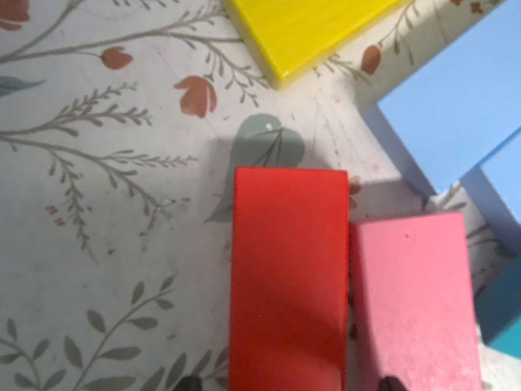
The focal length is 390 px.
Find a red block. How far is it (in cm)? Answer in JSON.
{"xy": [289, 204], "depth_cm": 9.9}
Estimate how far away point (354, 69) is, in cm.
11.7
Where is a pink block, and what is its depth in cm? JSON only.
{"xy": [413, 294], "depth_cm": 10.2}
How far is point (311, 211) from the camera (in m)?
0.10
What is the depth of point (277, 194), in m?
0.10
